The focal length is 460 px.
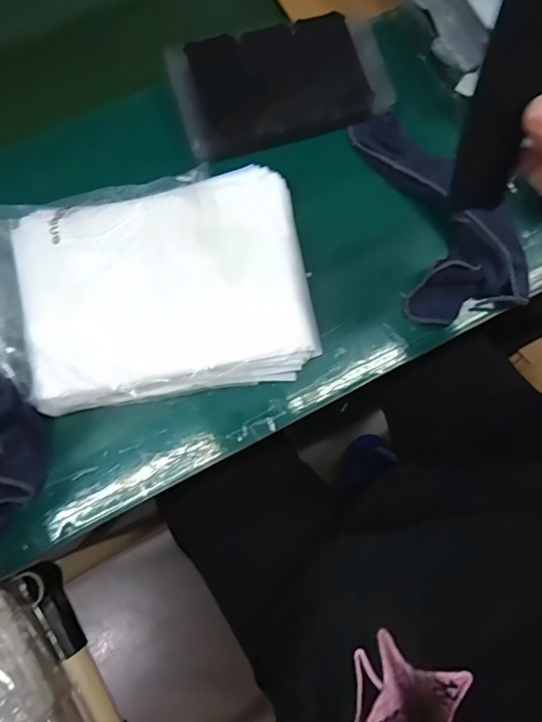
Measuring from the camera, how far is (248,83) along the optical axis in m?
0.407

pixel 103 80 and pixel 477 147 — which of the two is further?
pixel 103 80

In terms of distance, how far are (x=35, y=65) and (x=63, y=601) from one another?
0.529 metres

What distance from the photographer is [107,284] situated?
0.360m

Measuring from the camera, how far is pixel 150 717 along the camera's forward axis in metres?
0.973

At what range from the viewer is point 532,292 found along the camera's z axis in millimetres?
389

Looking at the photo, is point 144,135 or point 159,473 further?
point 144,135

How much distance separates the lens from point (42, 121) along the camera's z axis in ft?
1.669

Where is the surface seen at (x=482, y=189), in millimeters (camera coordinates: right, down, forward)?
(110, -90, 232)

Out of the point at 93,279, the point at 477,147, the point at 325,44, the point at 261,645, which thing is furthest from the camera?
the point at 261,645

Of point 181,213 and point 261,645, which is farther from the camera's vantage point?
point 261,645

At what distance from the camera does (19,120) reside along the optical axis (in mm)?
501

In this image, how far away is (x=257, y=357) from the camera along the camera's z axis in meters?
0.365

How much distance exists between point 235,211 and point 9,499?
11.19 inches

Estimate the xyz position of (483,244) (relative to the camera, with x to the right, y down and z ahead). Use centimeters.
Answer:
(18.3, -10.1, 38.5)

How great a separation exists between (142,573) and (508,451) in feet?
2.949

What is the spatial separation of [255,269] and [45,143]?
32.2 cm

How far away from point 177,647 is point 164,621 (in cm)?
6.0

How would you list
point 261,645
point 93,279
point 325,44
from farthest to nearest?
point 261,645 → point 325,44 → point 93,279

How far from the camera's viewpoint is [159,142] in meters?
0.535

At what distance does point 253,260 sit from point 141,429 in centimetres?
16.6

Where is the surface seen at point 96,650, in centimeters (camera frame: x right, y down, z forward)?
(-35.1, 58.5, 98.4)

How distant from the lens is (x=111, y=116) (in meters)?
0.521
